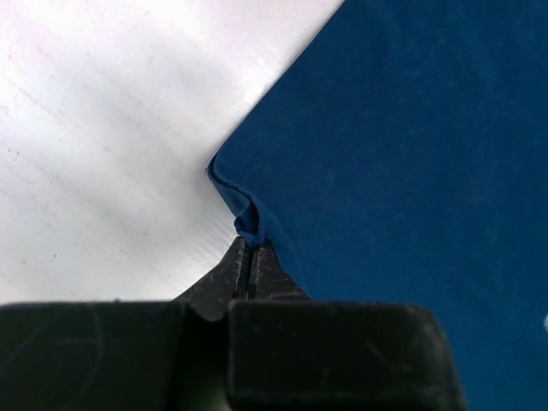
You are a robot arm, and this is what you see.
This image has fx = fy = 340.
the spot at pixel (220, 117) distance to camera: 7in
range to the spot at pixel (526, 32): 8in
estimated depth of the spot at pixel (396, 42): 7in
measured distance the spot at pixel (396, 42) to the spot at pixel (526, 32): 3in
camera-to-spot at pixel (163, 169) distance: 8in
